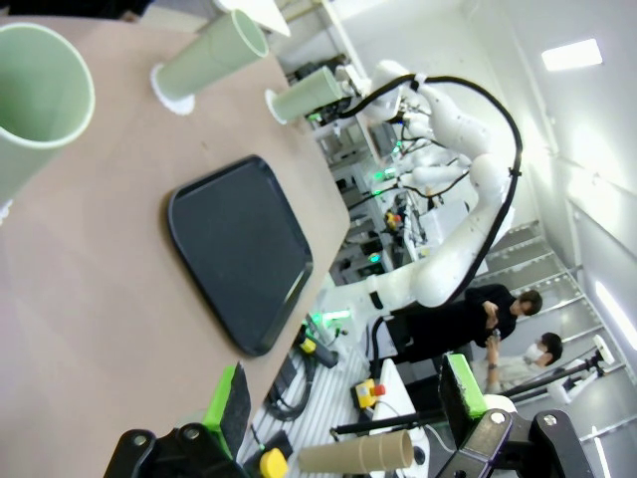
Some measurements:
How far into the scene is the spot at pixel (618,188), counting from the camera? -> 233cm
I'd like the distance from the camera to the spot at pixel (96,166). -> 34cm
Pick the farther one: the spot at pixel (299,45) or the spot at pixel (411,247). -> the spot at pixel (299,45)
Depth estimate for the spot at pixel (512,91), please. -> 391cm
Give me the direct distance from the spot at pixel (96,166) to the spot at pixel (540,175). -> 491cm
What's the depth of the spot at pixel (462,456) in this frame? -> 7cm
